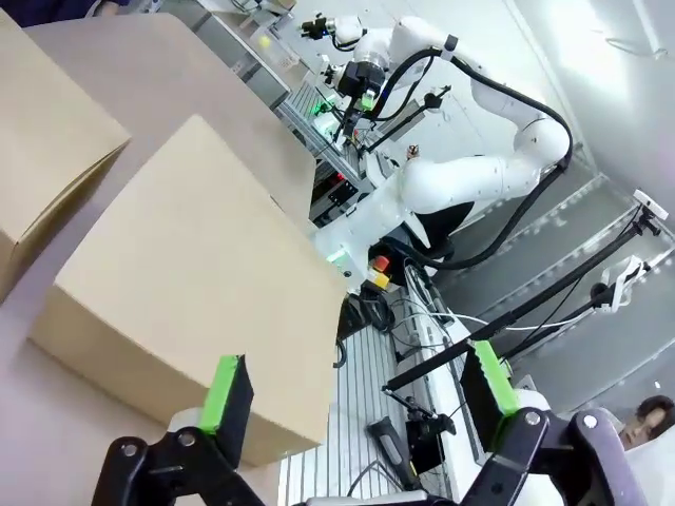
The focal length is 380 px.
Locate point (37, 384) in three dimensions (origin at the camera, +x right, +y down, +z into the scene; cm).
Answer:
(-21.7, 9.1, 20.5)

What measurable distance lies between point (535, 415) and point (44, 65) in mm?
408

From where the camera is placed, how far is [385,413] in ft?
2.777

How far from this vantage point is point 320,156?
1.897 m

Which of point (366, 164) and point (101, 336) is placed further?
point (366, 164)

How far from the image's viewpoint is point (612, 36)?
5.124 feet

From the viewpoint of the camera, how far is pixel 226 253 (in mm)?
324

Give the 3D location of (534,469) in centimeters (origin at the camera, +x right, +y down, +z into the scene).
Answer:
(5.6, 6.0, 8.8)

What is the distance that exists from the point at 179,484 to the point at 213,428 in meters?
0.019

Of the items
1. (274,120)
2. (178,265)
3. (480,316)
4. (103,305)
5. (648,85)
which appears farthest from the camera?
(480,316)

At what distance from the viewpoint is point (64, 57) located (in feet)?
1.272

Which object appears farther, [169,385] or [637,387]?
[637,387]

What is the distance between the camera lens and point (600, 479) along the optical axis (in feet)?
0.216

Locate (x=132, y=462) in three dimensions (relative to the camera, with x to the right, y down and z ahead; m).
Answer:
(-0.053, 0.052, 0.079)

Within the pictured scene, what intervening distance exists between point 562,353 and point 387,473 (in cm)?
196.9

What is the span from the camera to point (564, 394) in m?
1.968

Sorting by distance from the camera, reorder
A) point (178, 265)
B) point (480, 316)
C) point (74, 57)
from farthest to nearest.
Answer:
1. point (480, 316)
2. point (74, 57)
3. point (178, 265)

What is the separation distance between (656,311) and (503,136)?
186.0cm

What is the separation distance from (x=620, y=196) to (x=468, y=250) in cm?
146.5

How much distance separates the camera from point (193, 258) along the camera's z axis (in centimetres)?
28.6

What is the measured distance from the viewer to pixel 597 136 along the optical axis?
2566 millimetres

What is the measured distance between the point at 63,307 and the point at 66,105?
0.579ft

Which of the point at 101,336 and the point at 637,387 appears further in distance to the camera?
the point at 637,387
